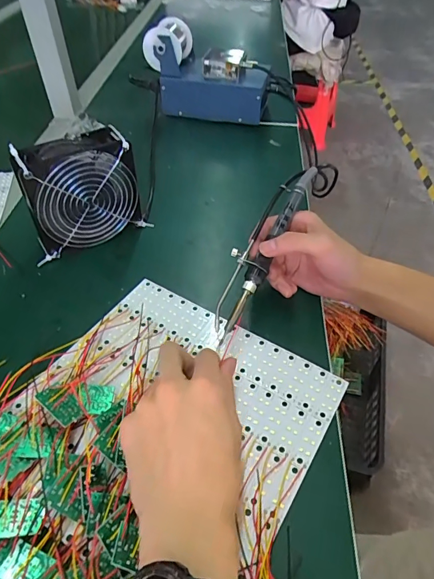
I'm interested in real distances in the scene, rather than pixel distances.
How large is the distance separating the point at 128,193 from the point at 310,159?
350mm

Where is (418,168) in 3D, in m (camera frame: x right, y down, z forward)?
(1.074, -0.648, 2.162)

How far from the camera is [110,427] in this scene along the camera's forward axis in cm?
32.2

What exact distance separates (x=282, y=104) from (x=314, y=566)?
712 mm

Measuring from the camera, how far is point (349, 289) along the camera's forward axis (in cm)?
41.5

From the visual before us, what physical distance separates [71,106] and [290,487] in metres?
0.71

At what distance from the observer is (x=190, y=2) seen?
4.336 ft

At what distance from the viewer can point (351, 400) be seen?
1143 mm

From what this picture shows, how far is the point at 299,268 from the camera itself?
44.4 cm

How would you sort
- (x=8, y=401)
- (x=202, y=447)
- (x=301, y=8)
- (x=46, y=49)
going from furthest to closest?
(x=301, y=8) > (x=46, y=49) > (x=8, y=401) > (x=202, y=447)

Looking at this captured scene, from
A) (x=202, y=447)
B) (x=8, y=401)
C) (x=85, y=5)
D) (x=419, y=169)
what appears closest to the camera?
(x=202, y=447)

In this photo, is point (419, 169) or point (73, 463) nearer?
point (73, 463)

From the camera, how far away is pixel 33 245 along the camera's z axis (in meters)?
0.48

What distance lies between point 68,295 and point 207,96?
44.7 cm

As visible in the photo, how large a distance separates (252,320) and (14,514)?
0.818ft

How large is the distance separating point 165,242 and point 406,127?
8.212ft

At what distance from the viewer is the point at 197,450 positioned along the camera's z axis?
0.830 feet

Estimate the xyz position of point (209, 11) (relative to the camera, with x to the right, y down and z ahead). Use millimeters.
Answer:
(-25, -897, 1308)

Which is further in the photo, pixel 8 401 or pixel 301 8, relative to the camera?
pixel 301 8

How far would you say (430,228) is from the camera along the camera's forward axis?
1.79m

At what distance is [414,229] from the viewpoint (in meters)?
1.80

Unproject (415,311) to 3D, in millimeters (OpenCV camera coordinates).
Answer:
(198, 22, 404)

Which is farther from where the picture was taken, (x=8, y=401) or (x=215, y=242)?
(x=215, y=242)
